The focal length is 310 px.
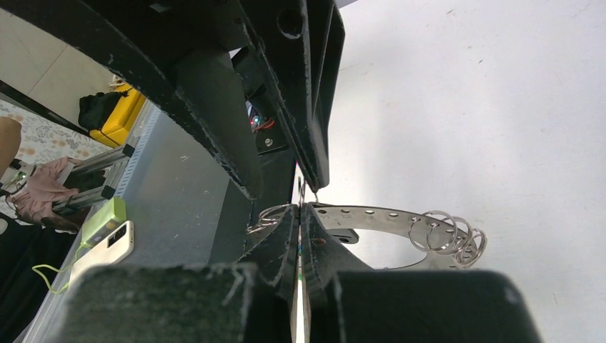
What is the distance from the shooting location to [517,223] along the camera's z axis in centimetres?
28.9

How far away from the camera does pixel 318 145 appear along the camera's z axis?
0.135m

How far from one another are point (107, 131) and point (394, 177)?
2.408 m

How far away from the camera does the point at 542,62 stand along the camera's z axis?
36.2cm

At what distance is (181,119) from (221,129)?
0.061 feet

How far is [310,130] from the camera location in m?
0.126

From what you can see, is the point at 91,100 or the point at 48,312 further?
the point at 91,100

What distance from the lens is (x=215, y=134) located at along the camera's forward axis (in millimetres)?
132

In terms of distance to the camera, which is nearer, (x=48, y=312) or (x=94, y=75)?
(x=48, y=312)

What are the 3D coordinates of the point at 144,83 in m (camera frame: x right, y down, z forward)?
(-0.057, -0.033, 0.110)

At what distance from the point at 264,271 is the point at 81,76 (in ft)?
9.732

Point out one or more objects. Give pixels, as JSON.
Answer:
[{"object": "keyring", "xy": [372, 215]}]

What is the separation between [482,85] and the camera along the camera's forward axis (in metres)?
0.386

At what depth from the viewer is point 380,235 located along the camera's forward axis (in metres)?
0.349

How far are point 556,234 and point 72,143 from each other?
2.675 meters

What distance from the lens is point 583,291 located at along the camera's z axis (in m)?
0.243

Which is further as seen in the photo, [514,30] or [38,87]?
[38,87]

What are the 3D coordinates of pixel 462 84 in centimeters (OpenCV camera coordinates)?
(20.9, -11.7, 40.2)
